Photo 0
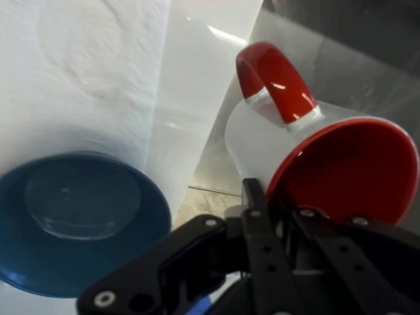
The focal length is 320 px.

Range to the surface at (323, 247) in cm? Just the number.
9.8
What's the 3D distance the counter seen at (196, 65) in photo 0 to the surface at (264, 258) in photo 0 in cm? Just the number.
25.9
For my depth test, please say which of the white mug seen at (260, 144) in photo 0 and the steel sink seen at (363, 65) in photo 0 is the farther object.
steel sink
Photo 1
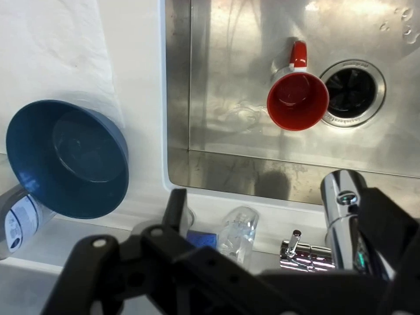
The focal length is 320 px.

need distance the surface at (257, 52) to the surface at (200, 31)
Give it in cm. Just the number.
10.5
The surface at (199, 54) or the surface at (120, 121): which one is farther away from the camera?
surface at (199, 54)
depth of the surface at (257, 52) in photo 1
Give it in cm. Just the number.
55.8
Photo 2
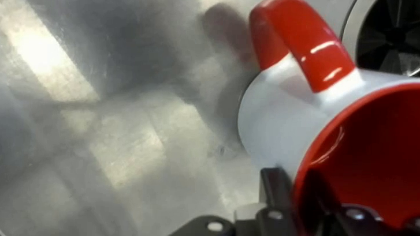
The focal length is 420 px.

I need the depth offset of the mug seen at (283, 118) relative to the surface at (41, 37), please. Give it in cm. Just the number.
-4.8
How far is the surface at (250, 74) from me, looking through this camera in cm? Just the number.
26.1
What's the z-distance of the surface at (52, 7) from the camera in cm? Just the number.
22.5
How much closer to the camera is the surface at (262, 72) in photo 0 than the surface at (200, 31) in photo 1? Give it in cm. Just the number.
41.1
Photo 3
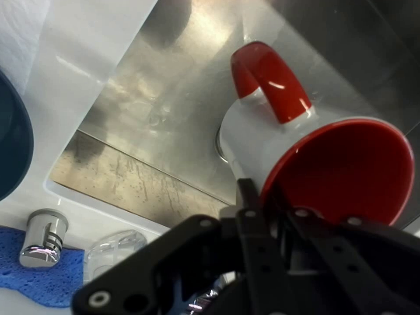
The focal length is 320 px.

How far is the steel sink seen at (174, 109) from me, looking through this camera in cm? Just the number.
53.2
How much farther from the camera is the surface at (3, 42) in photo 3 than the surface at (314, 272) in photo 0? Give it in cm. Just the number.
17.2
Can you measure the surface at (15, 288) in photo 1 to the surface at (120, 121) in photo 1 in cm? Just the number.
27.0
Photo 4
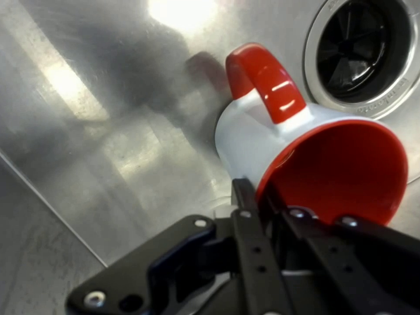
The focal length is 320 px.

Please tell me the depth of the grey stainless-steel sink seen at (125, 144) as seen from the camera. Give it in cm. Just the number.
25.0
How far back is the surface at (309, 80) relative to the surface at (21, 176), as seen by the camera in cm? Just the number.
3.8
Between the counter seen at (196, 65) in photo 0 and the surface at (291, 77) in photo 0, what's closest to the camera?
surface at (291, 77) in photo 0
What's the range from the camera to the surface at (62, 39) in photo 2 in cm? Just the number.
23.1
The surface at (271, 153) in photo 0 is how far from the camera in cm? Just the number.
15.7
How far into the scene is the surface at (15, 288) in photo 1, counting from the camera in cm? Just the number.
44.3
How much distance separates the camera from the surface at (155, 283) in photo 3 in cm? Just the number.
9.2
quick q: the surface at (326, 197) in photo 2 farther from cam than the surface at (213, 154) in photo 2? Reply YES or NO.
NO
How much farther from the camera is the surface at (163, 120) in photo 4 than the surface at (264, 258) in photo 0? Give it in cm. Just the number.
15.8
